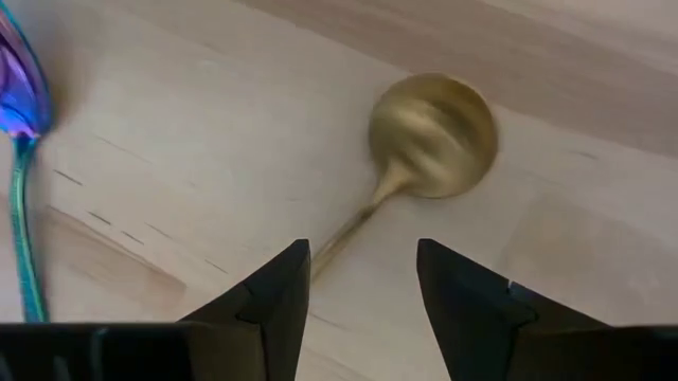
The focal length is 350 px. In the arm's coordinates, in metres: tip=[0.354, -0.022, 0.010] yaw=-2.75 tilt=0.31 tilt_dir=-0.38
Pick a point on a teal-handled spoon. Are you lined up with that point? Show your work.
Teal-handled spoon: at (24, 94)
Where the gripper would land: (376, 235)
Gap right in the picture ≈ -0.132 m
Gap up in the picture ≈ 0.051 m
Picture right, in the arm's axes = (cos(yaw), sin(yaw)) = (cos(-2.75), sin(-2.75)) = (-0.924, -0.382)
Picture up, in the arm's axes = (-sin(yaw), cos(yaw)) = (0.382, -0.924)
Move = gap right · picture right + gap up · picture up = -0.132 · (-0.924, -0.382) + 0.051 · (0.382, -0.924) = (0.141, 0.003) m
Target = tip + move = (0.354, -0.022) + (0.141, 0.003) = (0.495, -0.019) m
Distance to move = √(0.141² + 0.003²) = 0.141 m
Lined up (within 0.02 m)? 0.141 ≥ 0.02, so no
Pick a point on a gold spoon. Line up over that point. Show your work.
Gold spoon: at (434, 143)
Where the gripper would land: (376, 235)
Gap right in the picture ≈ 0.019 m
Gap up in the picture ≈ 0.033 m
Picture right, in the arm's axes = (cos(yaw), sin(yaw)) = (cos(-2.75), sin(-2.75)) = (-0.924, -0.382)
Picture up, in the arm's axes = (-sin(yaw), cos(yaw)) = (0.382, -0.924)
Move = gap right · picture right + gap up · picture up = 0.019 · (-0.924, -0.382) + 0.033 · (0.382, -0.924) = (-0.005, -0.038) m
Target = tip + move = (0.354, -0.022) + (-0.005, -0.038) = (0.349, -0.060) m
Distance to move = √((-0.005)² + (-0.038)²) = 0.038 m
Lined up before moving (within 0.02 m)? 0.038 ≥ 0.02, so no
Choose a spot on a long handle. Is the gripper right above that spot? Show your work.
Long handle: at (24, 143)
Where the gripper would land: (376, 235)
Gap right in the picture ≈ -0.149 m
Gap up in the picture ≈ 0.033 m
Picture right, in the arm's axes = (cos(yaw), sin(yaw)) = (cos(-2.75), sin(-2.75)) = (-0.924, -0.382)
Picture up, in the arm's axes = (-sin(yaw), cos(yaw)) = (0.382, -0.924)
Move = gap right · picture right + gap up · picture up = -0.149 · (-0.924, -0.382) + 0.033 · (0.382, -0.924) = (0.150, 0.026) m
Target = tip + move = (0.354, -0.022) + (0.150, 0.026) = (0.504, 0.004) m
Distance to move = √(0.150² + 0.026²) = 0.152 m
Lined up (within 0.02 m)? 0.152 ≥ 0.02, so no
